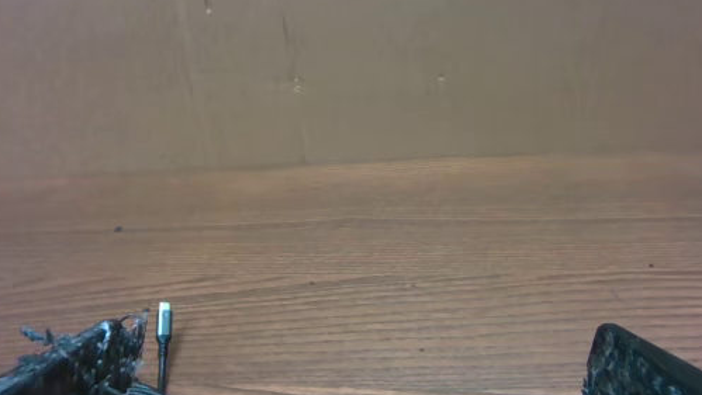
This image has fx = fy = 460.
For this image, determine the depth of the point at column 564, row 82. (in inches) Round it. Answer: 22 inches.
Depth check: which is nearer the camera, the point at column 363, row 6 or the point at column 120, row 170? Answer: The point at column 363, row 6.
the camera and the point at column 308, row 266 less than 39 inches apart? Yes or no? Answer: Yes.
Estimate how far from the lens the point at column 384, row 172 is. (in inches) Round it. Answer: 24 inches.
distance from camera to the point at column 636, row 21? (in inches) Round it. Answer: 20 inches.
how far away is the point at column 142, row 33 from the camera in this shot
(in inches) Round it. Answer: 24 inches.
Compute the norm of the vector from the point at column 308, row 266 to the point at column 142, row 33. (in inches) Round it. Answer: 16 inches.
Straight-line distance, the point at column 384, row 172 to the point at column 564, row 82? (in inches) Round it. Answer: 10 inches.
